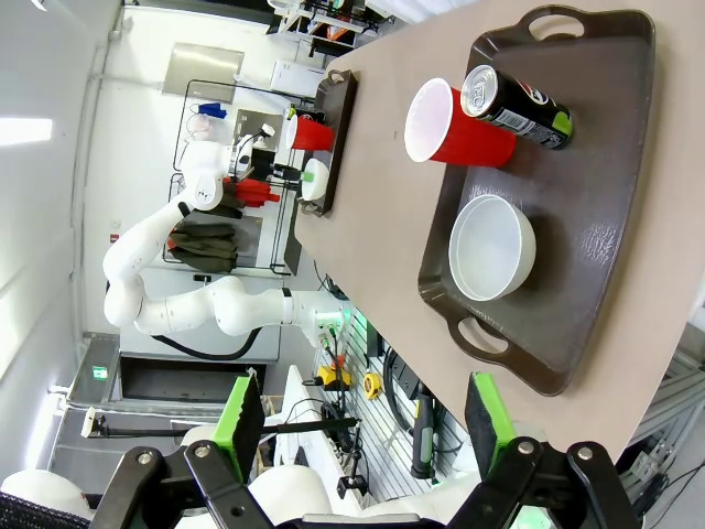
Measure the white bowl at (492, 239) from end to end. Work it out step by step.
Physical span ≈ 11.3 cm
Edge pixels: (491, 195), (491, 299)
Apparent span = 299 − 195 = 104 px
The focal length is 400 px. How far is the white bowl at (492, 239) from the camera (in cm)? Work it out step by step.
Distance = focal length × physical span / apparent span = 400 × 11.3 / 104 = 43.5 cm
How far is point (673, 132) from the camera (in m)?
0.25
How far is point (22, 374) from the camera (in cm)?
246.5
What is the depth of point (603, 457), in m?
0.09
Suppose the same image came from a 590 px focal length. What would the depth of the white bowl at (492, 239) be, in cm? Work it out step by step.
Distance = focal length × physical span / apparent span = 590 × 11.3 / 104 = 64.1 cm
